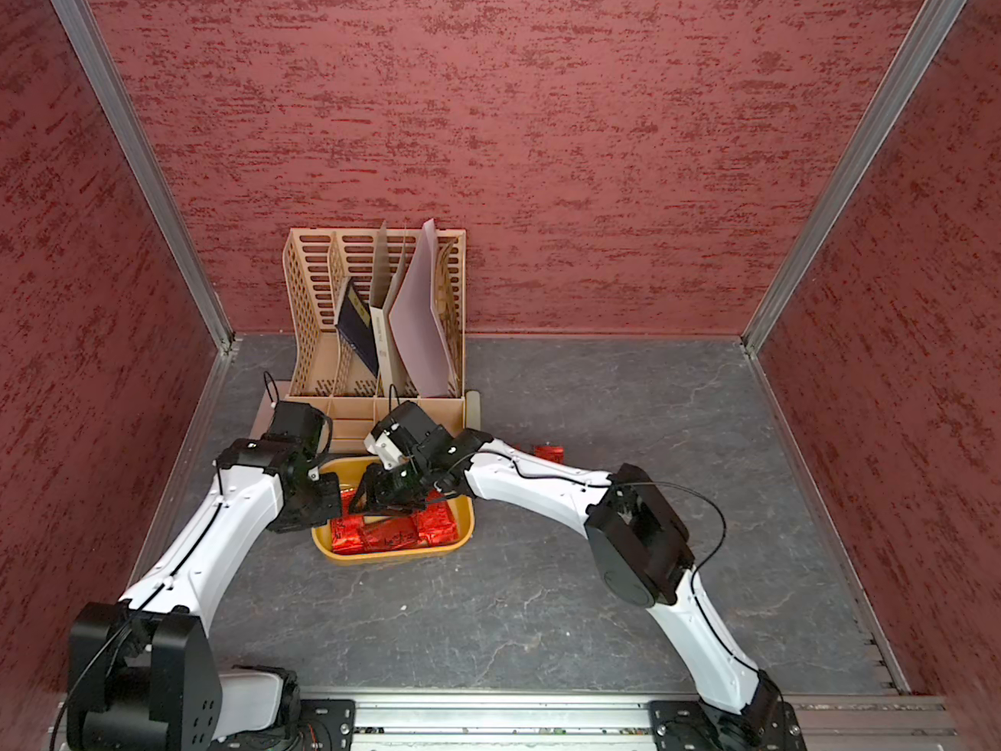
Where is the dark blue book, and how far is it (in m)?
(354, 320), 1.015 m
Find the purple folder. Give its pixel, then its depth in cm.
(417, 319), 96.5 cm
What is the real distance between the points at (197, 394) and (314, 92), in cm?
66.9
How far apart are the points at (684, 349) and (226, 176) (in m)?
0.984
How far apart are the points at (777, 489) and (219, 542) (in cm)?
93.5
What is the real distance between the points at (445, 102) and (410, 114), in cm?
6.0
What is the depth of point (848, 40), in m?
0.811
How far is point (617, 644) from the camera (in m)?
0.831
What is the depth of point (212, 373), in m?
1.229
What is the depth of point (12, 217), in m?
0.690
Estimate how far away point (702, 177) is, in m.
0.976
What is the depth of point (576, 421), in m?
1.091
